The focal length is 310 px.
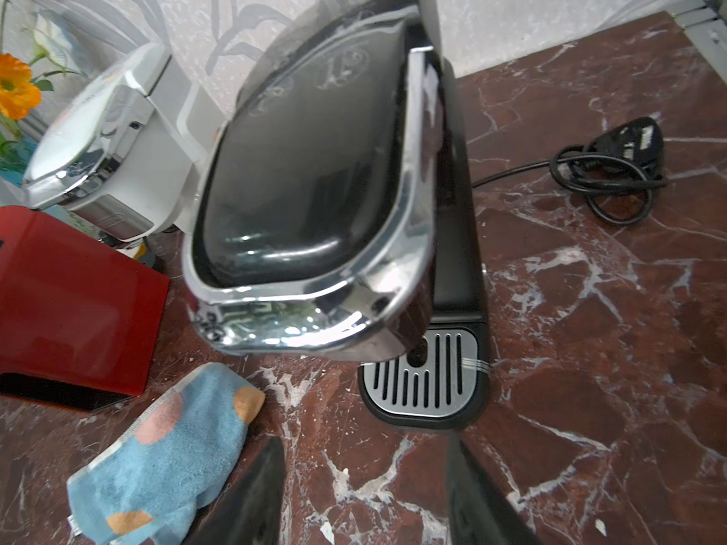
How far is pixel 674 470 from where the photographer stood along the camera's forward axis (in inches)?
7.96

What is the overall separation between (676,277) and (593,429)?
0.139m

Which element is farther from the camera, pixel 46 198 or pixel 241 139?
pixel 46 198

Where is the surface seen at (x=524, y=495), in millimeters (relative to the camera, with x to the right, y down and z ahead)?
(117, 151, 222)

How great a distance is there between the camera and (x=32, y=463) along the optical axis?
1.376 ft

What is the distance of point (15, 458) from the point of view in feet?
1.434

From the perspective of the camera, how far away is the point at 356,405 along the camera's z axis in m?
0.298

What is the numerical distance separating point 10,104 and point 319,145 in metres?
0.586

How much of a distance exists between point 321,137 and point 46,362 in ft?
1.378

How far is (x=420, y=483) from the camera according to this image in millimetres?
248

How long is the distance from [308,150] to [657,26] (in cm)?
54.5

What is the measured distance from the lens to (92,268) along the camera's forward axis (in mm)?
403

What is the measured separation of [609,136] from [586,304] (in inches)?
6.14

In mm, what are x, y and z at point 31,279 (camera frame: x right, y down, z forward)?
(-373, 7, 341)

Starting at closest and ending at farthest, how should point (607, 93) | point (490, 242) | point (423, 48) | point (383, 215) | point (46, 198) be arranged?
point (383, 215) < point (423, 48) < point (46, 198) < point (490, 242) < point (607, 93)

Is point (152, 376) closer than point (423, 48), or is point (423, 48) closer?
point (423, 48)

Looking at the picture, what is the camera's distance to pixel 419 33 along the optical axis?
112mm

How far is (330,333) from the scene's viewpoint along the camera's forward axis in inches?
3.36

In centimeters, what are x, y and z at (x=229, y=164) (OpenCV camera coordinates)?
(-5.2, -3.9, 11.9)

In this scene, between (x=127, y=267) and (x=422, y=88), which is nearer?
(x=422, y=88)

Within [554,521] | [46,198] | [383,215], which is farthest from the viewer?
[46,198]

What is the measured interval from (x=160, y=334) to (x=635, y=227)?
1.945ft

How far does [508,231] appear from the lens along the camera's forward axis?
1.079 ft
